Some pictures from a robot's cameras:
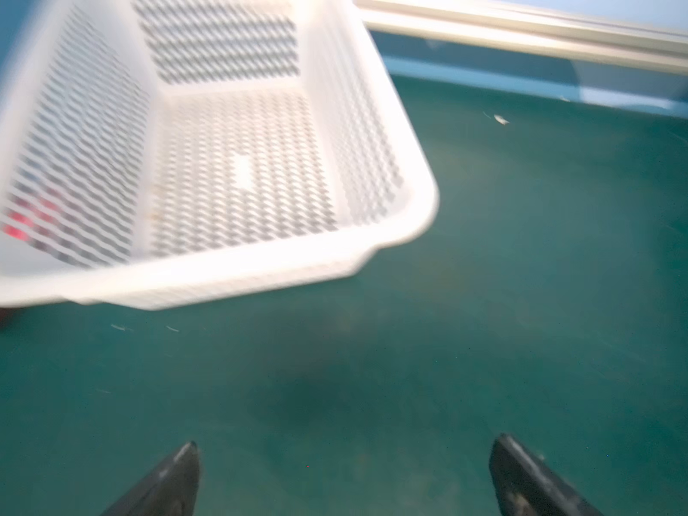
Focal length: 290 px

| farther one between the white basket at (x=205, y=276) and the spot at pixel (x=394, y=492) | The spot at pixel (x=394, y=492) |
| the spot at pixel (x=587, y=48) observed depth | 34.8 centimetres |
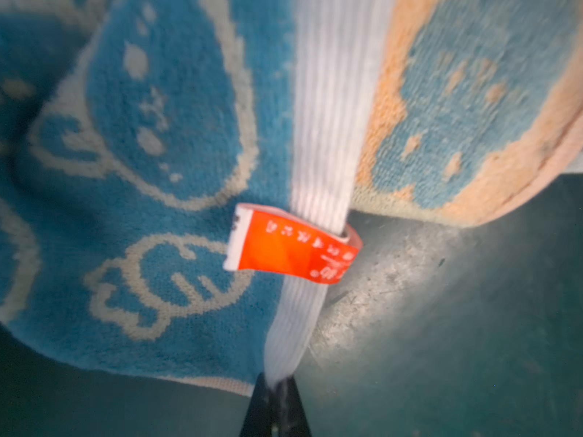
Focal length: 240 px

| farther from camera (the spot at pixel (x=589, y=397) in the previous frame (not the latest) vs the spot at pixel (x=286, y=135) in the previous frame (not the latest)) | The spot at pixel (x=286, y=135) in the previous frame (not the latest) |
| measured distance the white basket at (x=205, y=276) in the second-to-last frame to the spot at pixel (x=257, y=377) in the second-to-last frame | 10.2 centimetres |
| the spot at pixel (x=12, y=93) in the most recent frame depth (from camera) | 7.6 centimetres |
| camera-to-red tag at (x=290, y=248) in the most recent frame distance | 7.6 centimetres |
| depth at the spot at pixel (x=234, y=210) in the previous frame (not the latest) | 28.9 centimetres |
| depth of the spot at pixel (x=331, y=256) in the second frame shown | 8.0 centimetres |
